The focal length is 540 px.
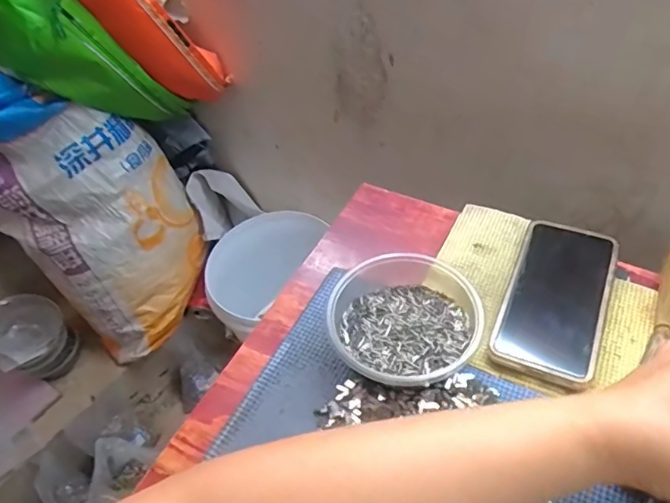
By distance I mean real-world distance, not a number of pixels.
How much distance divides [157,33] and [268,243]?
45.7 centimetres

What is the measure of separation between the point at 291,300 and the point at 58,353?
2.374 feet

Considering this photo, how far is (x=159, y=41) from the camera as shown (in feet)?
2.763

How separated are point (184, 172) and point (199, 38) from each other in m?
0.320

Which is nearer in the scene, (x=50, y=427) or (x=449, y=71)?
(x=449, y=71)

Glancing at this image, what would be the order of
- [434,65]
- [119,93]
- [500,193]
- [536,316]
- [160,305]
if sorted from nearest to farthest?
1. [536,316]
2. [434,65]
3. [500,193]
4. [119,93]
5. [160,305]

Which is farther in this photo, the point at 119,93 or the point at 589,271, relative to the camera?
the point at 119,93

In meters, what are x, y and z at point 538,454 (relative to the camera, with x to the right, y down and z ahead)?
(0.099, 0.099, 0.266)

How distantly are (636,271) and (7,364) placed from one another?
978 millimetres

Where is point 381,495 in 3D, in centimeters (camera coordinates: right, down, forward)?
(2.2, 11.5, 25.7)

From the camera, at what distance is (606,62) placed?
52.9 cm

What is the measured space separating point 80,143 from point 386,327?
691mm

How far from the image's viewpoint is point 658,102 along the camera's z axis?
1.691 ft

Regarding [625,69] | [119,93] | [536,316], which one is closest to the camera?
[536,316]

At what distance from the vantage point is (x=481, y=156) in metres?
0.723

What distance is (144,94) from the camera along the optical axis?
0.904 metres

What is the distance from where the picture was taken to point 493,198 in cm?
75.5

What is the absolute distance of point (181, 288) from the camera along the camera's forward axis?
41.06 inches

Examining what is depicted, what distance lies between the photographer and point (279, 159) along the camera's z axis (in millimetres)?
1081

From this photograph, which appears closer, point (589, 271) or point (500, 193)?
point (589, 271)

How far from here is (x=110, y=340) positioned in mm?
1053

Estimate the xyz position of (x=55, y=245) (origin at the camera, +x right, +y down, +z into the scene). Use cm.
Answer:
(-48.3, -1.1, 94.0)

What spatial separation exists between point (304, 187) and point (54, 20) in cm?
52.0
